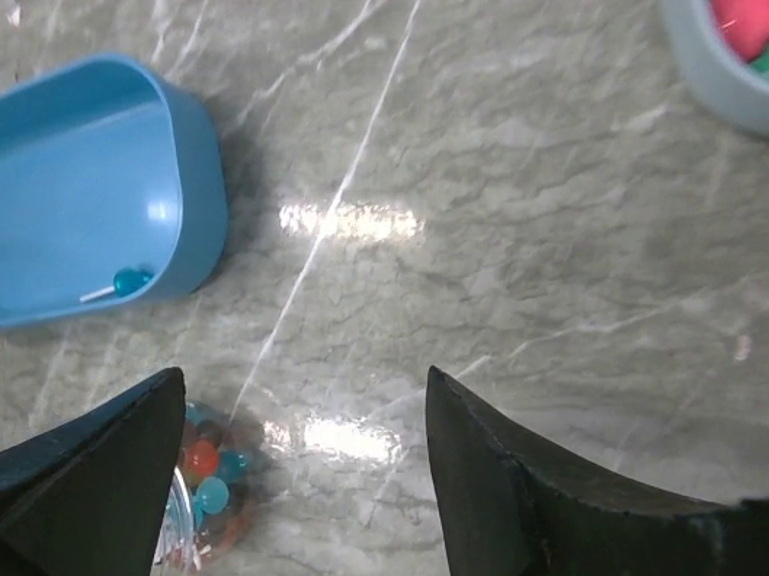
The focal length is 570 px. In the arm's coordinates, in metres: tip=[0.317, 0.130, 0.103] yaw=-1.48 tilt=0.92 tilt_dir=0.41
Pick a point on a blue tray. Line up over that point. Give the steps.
Blue tray: pixel (9, 207)
Where the gripper would land: (395, 354)
Error right in the picture: about -0.206 m
Error up in the picture: about 0.071 m
Picture right, in the arm's axes = (cos(yaw), sin(yaw)) = (cos(-1.48), sin(-1.48)) = (0.091, -0.996)
Picture up, in the arm's axes = (-sin(yaw), cos(yaw)) = (0.996, 0.091)
Move = error right * picture right + error up * picture up = -0.206 * (0.091, -0.996) + 0.071 * (0.996, 0.091) = (0.052, 0.212) m
New position = tip + move = (0.317, 0.130) + (0.052, 0.212) = (0.369, 0.342) m
Length of the move = sqrt(0.052^2 + 0.212^2) = 0.218 m
Lined up to begin with (within 0.02 m)? 0.218 >= 0.02, so no
